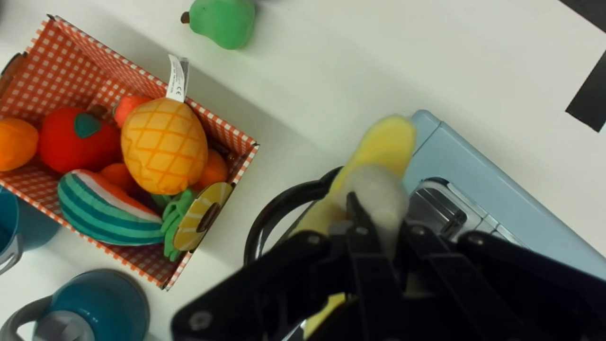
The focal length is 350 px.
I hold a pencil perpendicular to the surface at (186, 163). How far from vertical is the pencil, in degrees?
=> 47 deg.
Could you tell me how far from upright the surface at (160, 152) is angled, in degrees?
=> 79 deg.
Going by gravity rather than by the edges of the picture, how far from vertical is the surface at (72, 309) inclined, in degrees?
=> 53 deg.
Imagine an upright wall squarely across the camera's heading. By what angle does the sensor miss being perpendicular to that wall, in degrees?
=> 2 deg.
